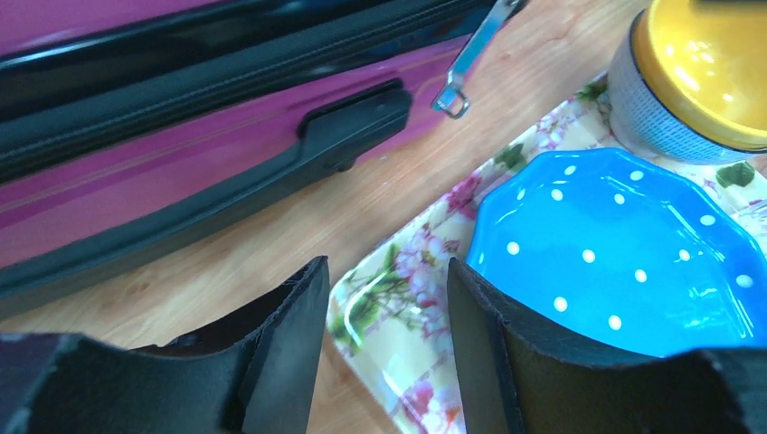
**Question:** A person stands opposite the camera, facing it. Is 'reach right from the zipper track @ (54, 149)' the right advice for getting the black side handle @ (345, 128)?
**Answer:** no

**Question:** Seen from the camera, does reaching the zipper track @ (54, 149) from its left put the hand between the black side handle @ (345, 128) and the zipper track @ (54, 149)?
**Answer:** no

**Question:** Is `depth(the black side handle @ (345, 128)) - depth(the zipper track @ (54, 149))` negative or positive?
**Answer:** positive

